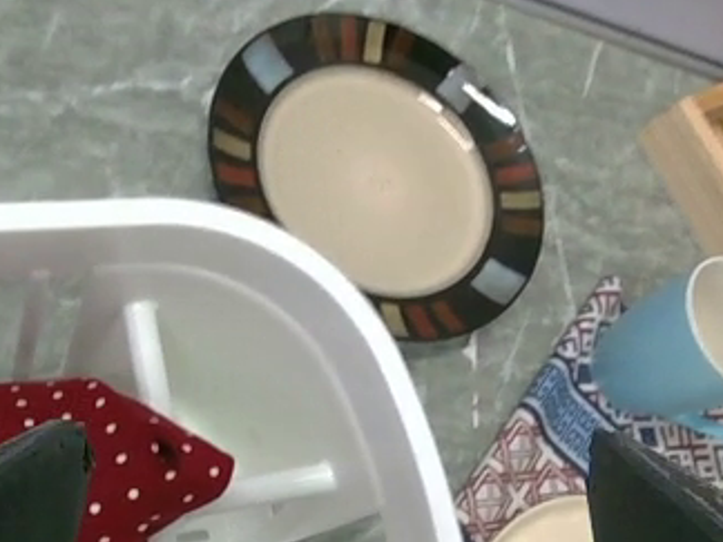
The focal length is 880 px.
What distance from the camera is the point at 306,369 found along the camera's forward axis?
35.6cm

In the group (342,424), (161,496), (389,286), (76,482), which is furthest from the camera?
(389,286)

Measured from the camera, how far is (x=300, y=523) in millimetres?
385

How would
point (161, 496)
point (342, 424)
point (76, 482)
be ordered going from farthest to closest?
point (342, 424) > point (161, 496) > point (76, 482)

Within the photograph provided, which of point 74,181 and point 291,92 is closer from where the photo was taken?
point 74,181

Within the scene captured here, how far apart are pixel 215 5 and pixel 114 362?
28.9 centimetres

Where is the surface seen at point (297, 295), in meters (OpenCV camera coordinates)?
(-0.024, 0.010, 0.338)

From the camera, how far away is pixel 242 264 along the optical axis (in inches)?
13.18

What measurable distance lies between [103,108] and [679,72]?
48.1 centimetres

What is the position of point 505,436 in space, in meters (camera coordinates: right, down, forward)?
(0.086, 0.099, 0.518)

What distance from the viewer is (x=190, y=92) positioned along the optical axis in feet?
1.754

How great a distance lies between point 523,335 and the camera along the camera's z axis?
56.6 centimetres

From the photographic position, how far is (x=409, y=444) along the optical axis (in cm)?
31.9

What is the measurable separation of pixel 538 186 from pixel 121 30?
0.279 meters

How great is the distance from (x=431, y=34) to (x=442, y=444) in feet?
0.985

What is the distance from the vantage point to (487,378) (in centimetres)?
54.1

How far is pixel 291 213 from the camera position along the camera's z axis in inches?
20.36

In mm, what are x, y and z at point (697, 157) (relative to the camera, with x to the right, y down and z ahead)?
(247, -83, 645)

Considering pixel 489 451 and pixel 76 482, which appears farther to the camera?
pixel 489 451

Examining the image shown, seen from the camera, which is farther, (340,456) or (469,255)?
(469,255)

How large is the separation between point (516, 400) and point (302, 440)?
0.694ft

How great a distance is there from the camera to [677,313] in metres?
0.493

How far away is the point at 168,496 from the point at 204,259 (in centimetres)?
9.3
